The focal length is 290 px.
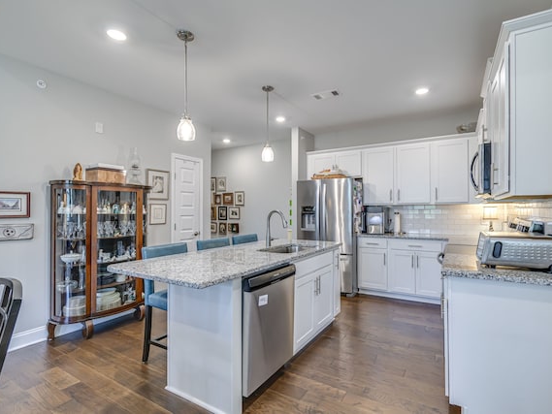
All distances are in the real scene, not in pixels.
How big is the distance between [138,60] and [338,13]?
6.11 feet

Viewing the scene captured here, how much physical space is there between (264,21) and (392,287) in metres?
3.64

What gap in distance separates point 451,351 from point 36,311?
11.9 ft

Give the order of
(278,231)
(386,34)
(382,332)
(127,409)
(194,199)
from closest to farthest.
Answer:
1. (127,409)
2. (386,34)
3. (382,332)
4. (194,199)
5. (278,231)

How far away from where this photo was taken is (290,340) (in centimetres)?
232

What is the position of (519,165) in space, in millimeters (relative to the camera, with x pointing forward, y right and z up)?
(1530, 1296, 221)

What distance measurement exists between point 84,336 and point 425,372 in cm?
317

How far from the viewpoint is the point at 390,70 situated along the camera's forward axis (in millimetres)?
2962

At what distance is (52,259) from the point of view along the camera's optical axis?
301 centimetres

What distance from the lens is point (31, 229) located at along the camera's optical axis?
9.55 feet

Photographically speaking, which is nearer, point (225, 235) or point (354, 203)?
point (354, 203)

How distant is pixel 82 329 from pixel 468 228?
4.89 metres

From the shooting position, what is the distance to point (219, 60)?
9.19ft

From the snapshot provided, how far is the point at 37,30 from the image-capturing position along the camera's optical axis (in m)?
2.37

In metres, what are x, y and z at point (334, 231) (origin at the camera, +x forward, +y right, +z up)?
(4.44, 0.89, -0.37)

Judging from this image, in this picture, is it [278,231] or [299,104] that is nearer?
[299,104]

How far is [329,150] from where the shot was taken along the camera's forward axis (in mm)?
4890

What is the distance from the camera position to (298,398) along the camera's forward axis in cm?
201

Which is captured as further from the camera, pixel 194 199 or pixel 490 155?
pixel 194 199

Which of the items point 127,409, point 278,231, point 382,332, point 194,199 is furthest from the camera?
point 278,231

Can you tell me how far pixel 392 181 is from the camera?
4407 mm

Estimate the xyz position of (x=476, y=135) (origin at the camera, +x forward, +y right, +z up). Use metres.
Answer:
(3.61, 2.51, 0.90)

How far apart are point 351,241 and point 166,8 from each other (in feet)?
11.5
